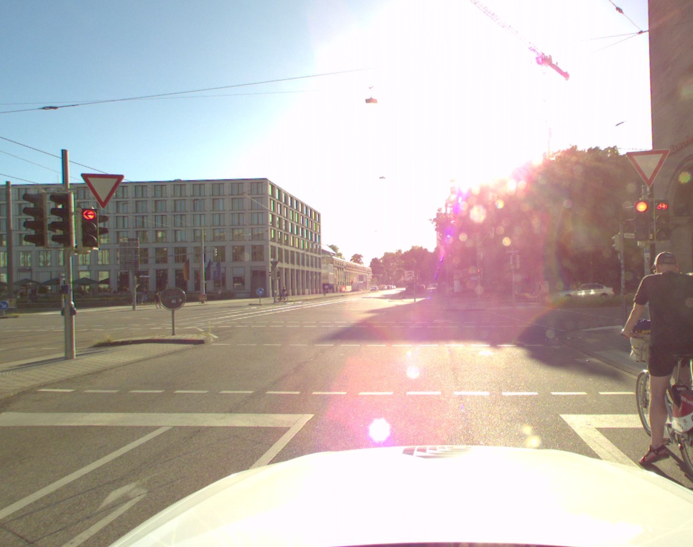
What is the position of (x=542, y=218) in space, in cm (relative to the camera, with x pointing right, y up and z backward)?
(2114, 592, -4297)

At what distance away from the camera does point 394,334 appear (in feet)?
45.1

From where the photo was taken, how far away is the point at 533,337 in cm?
1186

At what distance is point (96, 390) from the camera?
7.34m

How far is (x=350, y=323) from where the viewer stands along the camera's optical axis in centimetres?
1795

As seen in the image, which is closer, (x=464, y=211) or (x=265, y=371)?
(x=265, y=371)

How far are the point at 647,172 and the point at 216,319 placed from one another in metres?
20.0

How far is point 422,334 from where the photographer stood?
13.7 meters

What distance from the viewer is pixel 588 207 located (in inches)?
1737

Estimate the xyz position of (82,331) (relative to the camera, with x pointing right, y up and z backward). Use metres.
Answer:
(-9.97, -2.28, -19.04)

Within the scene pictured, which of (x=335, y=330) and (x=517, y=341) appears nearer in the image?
(x=517, y=341)

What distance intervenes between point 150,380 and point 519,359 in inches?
269

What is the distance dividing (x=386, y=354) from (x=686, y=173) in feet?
34.3

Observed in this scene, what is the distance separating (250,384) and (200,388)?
70cm

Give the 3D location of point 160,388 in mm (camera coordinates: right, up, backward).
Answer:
(-2776, -1781, -7293)

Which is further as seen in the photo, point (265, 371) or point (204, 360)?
point (204, 360)

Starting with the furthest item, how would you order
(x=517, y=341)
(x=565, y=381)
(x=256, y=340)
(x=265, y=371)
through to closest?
1. (x=256, y=340)
2. (x=517, y=341)
3. (x=265, y=371)
4. (x=565, y=381)

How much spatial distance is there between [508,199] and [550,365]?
39.1 meters

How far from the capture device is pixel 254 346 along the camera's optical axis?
11953 mm

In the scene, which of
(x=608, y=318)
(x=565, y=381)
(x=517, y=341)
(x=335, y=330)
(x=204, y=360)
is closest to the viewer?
(x=565, y=381)

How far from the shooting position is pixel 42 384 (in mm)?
7914

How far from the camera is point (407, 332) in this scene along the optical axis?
554 inches

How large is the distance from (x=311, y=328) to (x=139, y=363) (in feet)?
23.8
